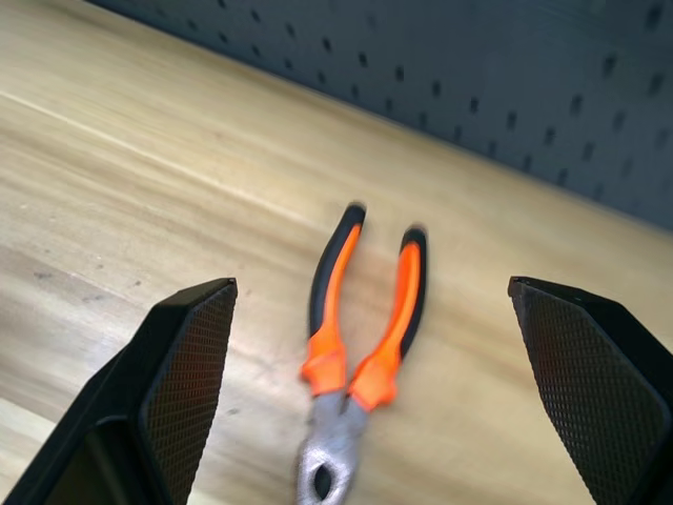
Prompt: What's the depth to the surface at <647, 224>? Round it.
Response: 11 in.

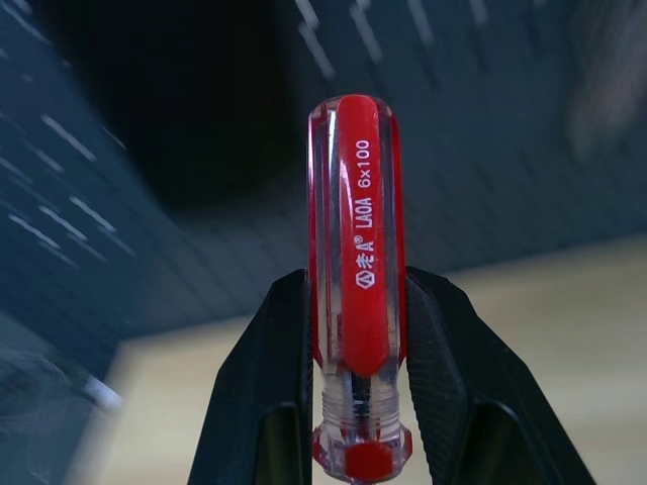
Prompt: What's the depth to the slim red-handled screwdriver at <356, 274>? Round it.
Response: 3 in.

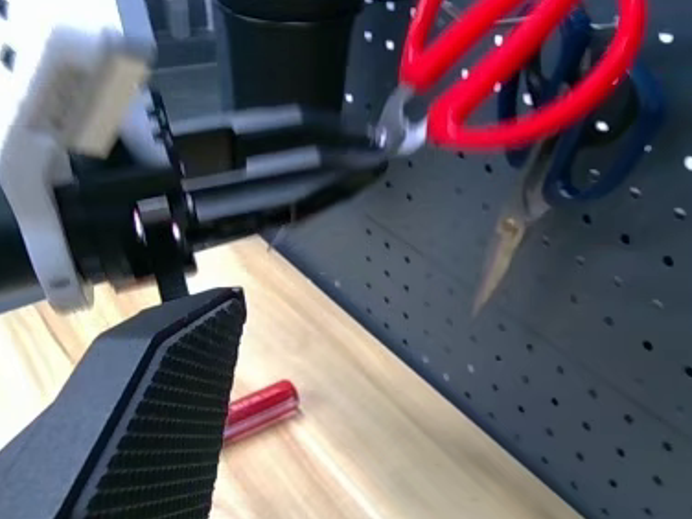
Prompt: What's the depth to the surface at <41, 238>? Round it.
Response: 8 in.

